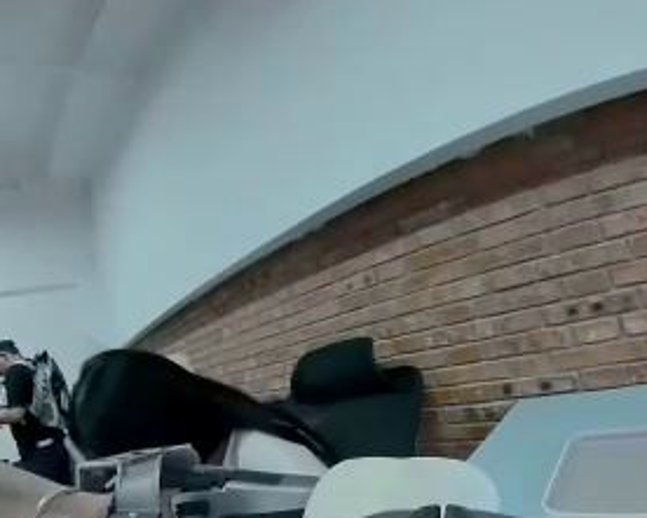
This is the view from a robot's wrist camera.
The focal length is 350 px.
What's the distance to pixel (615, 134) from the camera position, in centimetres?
64.5 cm
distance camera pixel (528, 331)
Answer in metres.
0.785 m
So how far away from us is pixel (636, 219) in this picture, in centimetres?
60.4 cm
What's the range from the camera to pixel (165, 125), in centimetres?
209.8 cm
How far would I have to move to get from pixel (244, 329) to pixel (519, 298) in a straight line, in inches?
52.0 in
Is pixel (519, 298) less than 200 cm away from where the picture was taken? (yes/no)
Yes
